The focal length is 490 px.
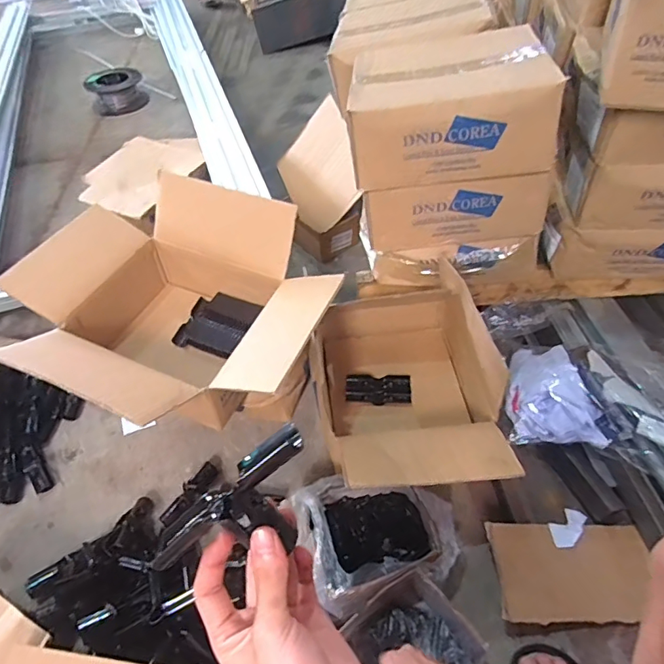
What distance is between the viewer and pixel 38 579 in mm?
778

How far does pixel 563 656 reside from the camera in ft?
2.28

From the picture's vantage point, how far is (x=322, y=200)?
1.27 meters

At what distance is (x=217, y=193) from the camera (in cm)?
90.9

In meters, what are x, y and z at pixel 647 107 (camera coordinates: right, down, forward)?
(0.433, -0.308, 0.692)

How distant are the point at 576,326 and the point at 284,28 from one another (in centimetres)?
199.8

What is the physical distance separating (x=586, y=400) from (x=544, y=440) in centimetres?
9.8

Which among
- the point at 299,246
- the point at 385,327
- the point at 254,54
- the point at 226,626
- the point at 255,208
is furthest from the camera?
the point at 254,54

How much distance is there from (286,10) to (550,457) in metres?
2.25

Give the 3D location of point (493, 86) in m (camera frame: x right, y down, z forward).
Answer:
(0.234, -0.356, 0.726)

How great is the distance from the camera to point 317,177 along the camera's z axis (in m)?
1.27

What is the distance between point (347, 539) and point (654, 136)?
794 mm

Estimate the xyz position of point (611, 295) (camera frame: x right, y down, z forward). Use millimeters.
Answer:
(606, -79, 1084)

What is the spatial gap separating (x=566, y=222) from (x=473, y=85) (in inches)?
13.41

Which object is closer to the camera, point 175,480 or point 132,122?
point 175,480

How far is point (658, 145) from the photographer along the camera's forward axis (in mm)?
773

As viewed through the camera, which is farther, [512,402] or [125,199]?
[125,199]

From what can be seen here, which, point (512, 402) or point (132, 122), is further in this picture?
point (132, 122)

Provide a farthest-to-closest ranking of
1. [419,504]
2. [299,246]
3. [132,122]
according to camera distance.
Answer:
[132,122]
[299,246]
[419,504]

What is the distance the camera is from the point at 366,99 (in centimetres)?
77.4

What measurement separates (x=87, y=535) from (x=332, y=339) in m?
0.60

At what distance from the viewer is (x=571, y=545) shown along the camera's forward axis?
0.79 meters

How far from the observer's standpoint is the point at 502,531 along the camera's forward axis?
0.77 m
